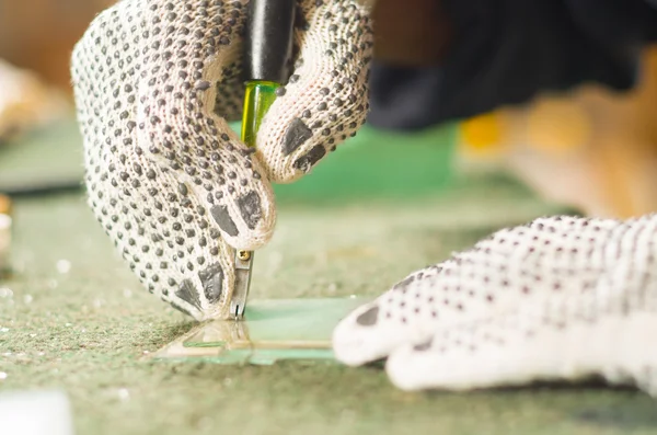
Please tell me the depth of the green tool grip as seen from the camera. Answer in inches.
14.9 inches
